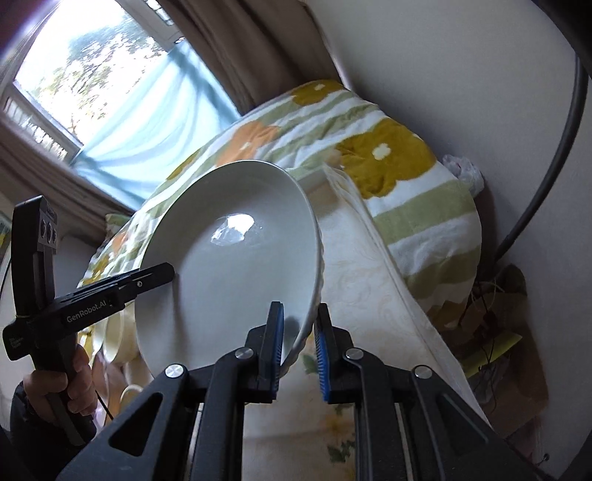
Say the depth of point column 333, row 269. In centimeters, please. About 23.1 centimeters
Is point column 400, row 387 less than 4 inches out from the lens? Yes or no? Yes
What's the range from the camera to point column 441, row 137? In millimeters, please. About 516 millimeters
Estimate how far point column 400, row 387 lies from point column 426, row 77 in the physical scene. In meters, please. About 0.676 meters
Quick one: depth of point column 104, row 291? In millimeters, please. About 105 millimeters
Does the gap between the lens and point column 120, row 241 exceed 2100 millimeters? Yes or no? No
